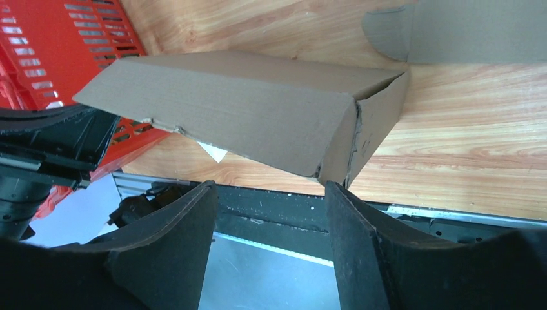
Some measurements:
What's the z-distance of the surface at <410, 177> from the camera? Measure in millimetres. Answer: 345 millimetres
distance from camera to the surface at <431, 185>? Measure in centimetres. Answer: 33.5 centimetres
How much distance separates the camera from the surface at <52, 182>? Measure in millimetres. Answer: 267 millimetres
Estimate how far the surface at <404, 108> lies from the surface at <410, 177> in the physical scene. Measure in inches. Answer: 3.5 inches
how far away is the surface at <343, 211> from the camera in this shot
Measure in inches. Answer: 4.1 inches
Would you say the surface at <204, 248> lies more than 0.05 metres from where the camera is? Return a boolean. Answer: true
